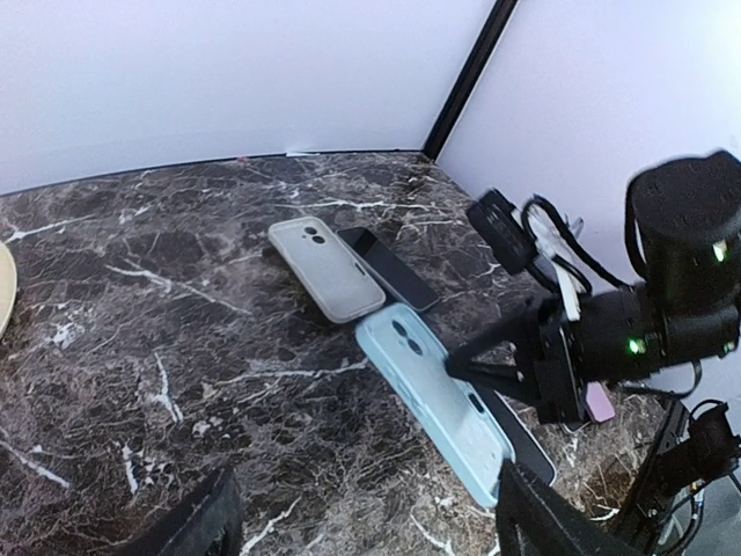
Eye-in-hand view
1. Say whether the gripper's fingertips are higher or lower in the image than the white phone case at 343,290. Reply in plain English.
The gripper's fingertips are lower in the image.
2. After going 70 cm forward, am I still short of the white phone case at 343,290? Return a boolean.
False
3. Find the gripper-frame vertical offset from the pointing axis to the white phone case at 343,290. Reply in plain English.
You'd move 9.6 cm down.
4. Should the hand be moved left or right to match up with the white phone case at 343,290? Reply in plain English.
For the white phone case at 343,290, it's left.
